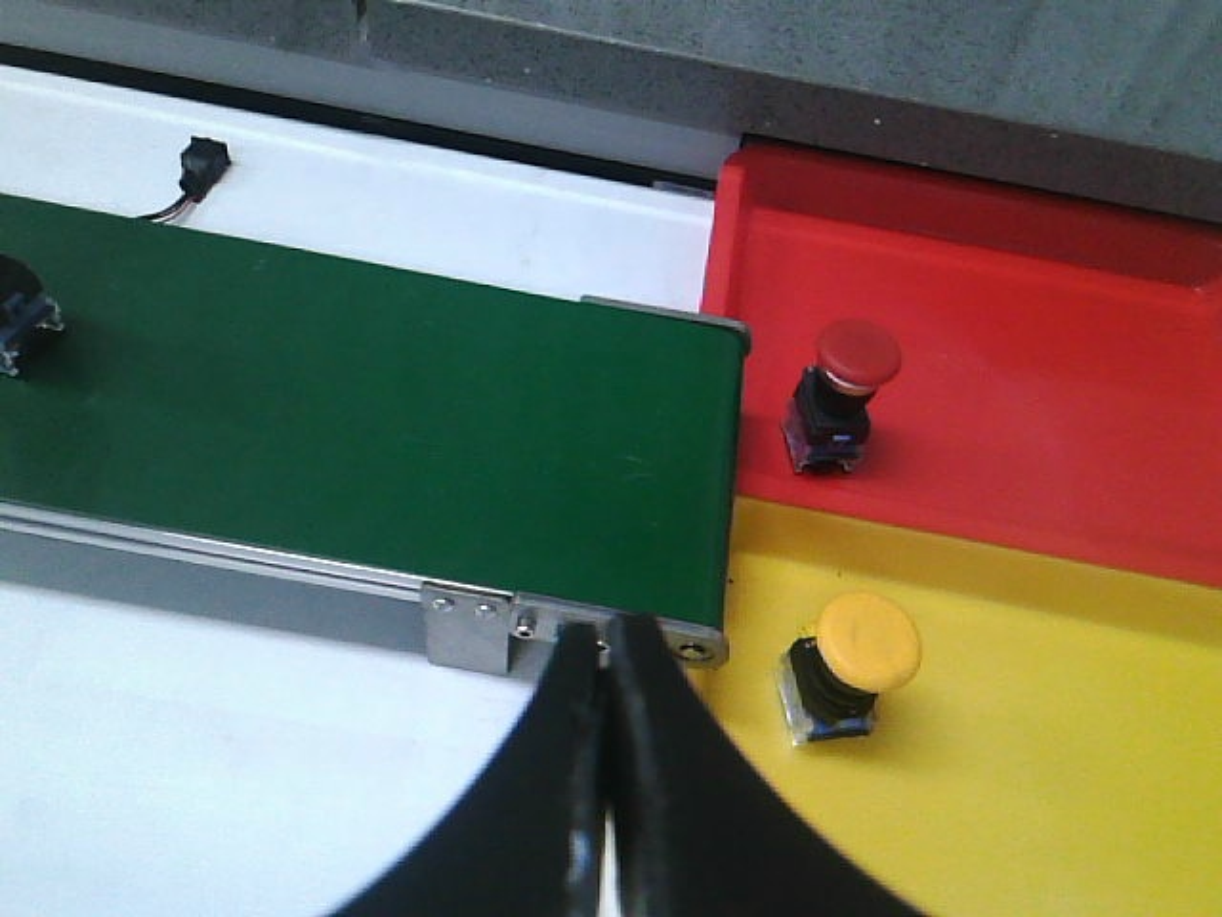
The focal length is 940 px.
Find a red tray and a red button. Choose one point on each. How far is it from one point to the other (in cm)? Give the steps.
Red tray: pixel (1051, 415), depth ≈ 50.2 cm
Red button: pixel (860, 352), depth ≈ 41.1 cm
Offset in the image plane ≈ 12.8 cm
Depth offset = 50.2 - 41.1 = 9.1 cm
Distance = √(offset in the image plane² + depth offset²) = √(12.8² + 9.1²) = 15.7 cm
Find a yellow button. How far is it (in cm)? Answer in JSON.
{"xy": [867, 639], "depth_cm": 33.8}
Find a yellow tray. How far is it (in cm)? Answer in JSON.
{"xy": [1041, 772], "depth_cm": 38.9}
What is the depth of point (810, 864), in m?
0.065
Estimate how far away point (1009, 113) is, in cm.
50.2
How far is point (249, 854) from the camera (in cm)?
34.3
